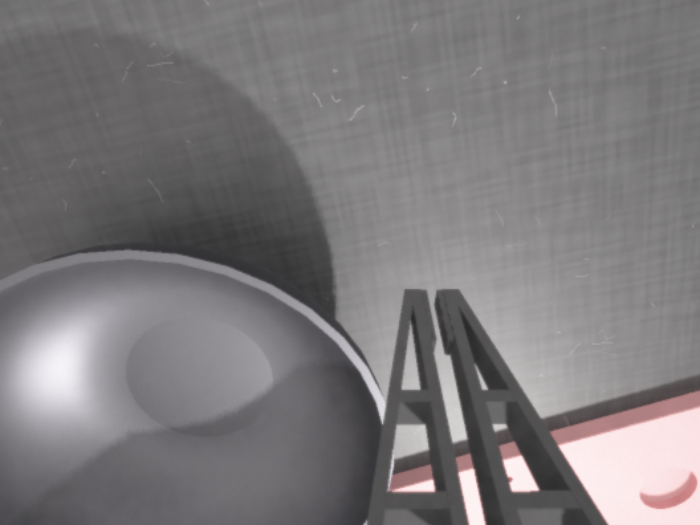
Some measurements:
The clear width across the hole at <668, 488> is 3.0 centimeters.
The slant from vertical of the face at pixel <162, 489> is 50 deg.
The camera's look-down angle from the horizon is 66 deg.
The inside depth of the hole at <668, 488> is 0.4 centimeters.
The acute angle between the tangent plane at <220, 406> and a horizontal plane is 0 deg.
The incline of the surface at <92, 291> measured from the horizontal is 41 deg.
